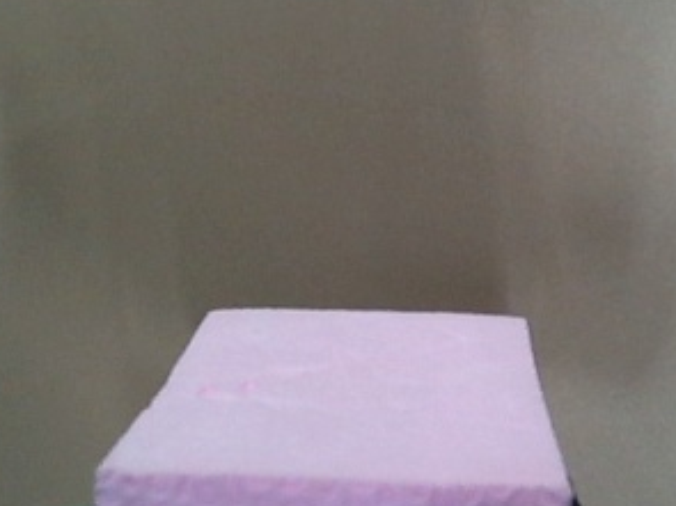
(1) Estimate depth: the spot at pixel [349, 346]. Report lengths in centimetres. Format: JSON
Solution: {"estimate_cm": 14.3}
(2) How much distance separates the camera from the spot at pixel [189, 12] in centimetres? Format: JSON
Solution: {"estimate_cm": 19.4}
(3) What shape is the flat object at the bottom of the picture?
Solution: A flat, four-sided slab
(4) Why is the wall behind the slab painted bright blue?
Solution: The background isn't bright blue; it's a dull greyish brown.
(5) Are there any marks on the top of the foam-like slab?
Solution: Yes, there are a couple of small, darker pink dents or scuffs toward the left side of its top.
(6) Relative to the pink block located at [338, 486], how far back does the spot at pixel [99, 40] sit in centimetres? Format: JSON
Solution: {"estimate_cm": 9.5}
